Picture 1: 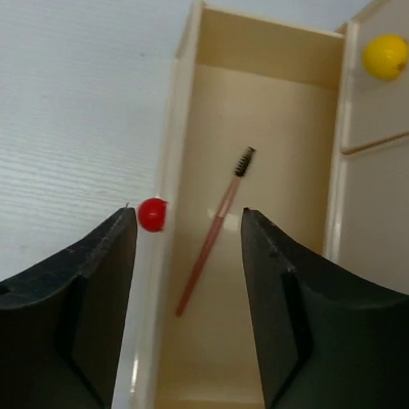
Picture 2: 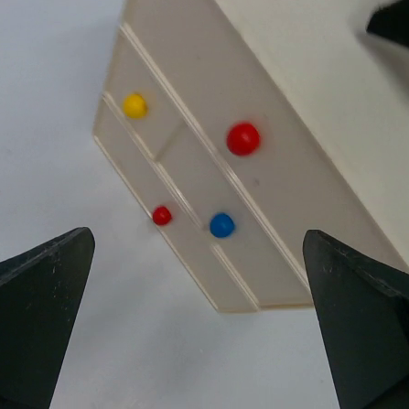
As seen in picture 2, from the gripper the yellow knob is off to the left.
